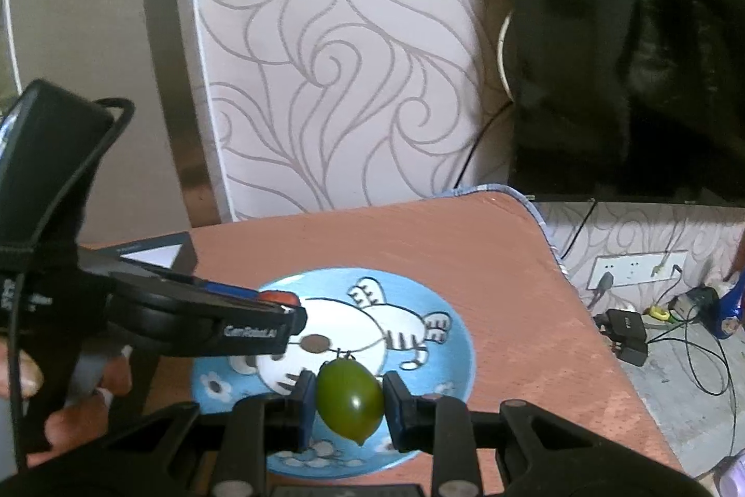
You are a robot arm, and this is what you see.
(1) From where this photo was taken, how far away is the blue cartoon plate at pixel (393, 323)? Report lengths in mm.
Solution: Roughly 323 mm.
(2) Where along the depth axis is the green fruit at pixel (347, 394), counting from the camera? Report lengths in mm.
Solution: The green fruit at pixel (347, 394) sits about 133 mm away.
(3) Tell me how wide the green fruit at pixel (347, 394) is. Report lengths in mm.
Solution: Best guess: 30 mm.
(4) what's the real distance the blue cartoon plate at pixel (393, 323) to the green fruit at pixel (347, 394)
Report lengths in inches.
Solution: Estimated: 7.7 in.
